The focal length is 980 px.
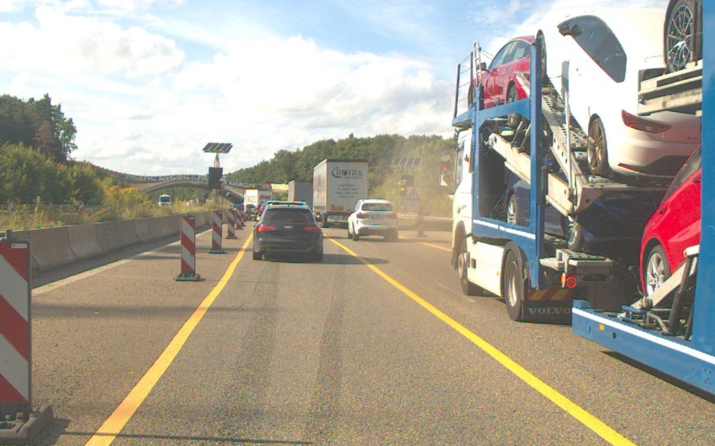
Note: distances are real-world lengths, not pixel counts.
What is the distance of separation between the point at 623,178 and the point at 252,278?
9845mm

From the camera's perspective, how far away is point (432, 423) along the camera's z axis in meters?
6.95

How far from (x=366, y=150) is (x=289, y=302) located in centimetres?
4462

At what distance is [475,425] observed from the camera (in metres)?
6.90

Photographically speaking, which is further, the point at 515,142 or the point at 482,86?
the point at 482,86

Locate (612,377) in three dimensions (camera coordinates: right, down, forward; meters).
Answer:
(2.29, 1.32, 8.97)

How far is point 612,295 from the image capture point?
1229 centimetres

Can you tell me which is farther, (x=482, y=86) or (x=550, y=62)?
(x=482, y=86)

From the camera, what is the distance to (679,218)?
30.8ft

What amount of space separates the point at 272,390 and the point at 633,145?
16.0 feet

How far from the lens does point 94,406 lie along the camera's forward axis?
6.85m

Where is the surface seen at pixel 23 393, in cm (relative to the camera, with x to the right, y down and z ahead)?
(-219, 107, 637)

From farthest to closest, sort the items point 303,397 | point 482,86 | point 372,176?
point 372,176, point 482,86, point 303,397

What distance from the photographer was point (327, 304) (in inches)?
581

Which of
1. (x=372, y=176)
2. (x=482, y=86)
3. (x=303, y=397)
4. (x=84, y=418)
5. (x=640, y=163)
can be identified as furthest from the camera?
(x=372, y=176)

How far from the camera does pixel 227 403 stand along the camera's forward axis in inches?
292

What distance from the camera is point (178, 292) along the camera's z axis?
1590 cm

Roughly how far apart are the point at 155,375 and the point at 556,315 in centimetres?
601

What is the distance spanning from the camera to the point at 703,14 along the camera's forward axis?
809 centimetres

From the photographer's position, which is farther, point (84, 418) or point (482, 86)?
point (482, 86)

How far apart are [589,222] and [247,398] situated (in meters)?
5.64

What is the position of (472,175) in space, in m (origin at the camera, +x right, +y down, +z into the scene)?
(1.97, -0.78, 16.99)

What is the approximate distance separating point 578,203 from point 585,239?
22.6 inches
